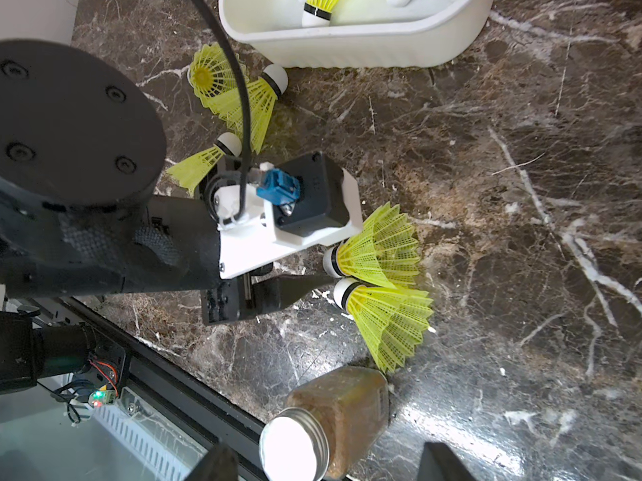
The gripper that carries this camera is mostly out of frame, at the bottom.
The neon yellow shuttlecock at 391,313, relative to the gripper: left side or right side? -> Right.
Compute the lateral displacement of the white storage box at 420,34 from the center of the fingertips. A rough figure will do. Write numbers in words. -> Right six centimetres.
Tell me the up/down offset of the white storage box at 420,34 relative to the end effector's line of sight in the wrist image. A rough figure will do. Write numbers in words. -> Up twelve centimetres.
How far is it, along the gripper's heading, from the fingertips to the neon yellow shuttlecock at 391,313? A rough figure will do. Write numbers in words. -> Fifteen centimetres.
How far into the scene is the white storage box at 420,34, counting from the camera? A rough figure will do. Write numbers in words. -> Twenty-three centimetres.
